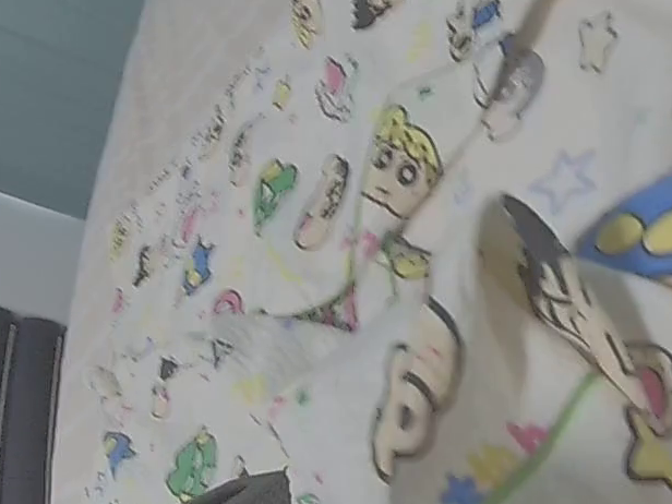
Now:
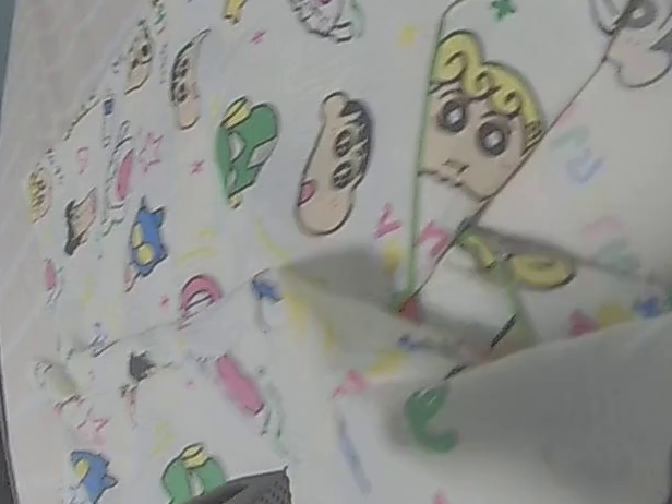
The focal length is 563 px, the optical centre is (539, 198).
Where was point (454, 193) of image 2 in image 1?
[381, 211]
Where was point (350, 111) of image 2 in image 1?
[340, 167]
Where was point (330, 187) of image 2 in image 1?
[319, 217]
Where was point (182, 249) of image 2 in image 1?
[221, 272]
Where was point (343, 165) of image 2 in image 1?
[329, 202]
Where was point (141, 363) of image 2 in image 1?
[169, 366]
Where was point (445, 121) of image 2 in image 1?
[379, 162]
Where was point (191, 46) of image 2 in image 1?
[249, 125]
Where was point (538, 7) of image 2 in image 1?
[444, 90]
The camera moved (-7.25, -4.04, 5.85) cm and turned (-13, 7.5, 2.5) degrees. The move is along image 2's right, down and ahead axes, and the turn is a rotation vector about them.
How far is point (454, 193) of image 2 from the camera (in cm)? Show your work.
Match in image 1: (381, 211)
Lens distortion: small
Without the rotation = (381, 211) rotated by (13, -7.5, -2.5) degrees = (291, 88)
Shift in x = 291 − 454 = -163 px
Pixels from centre = 291 − 539 = -248 px
Depth = (focal length × move right − pixels from centre × move ahead) ÷ shift = (563 × (-7.25) − (-248) × 5.85) ÷ (-163) = (-4081.75 − (-1450.8)) ÷ (-163) = -2630.95 ÷ (-163) = 16.1 cm
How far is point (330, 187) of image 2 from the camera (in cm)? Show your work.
Match in image 1: (319, 217)
Lens distortion: too large to triangulate
Depth by eye ≈ 19.5 cm
